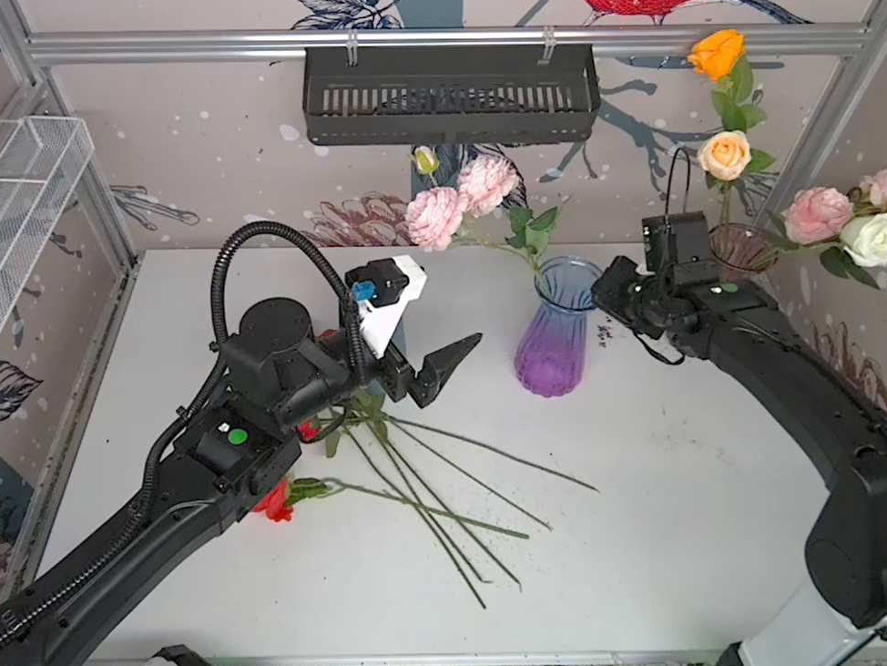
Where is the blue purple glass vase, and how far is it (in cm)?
(550, 355), 109.5 cm
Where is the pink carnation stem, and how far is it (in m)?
(820, 214), 0.829 m
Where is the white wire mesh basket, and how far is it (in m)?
(23, 175), 0.919 m
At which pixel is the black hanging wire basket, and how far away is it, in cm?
(395, 100), 109.7 cm
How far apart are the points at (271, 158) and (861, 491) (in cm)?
96.7
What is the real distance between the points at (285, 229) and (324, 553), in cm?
53.9
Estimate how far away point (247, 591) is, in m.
0.880
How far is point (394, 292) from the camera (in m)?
0.547
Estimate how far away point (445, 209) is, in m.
0.736
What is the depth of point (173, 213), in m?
1.240
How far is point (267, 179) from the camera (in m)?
1.165
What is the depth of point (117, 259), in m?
1.266
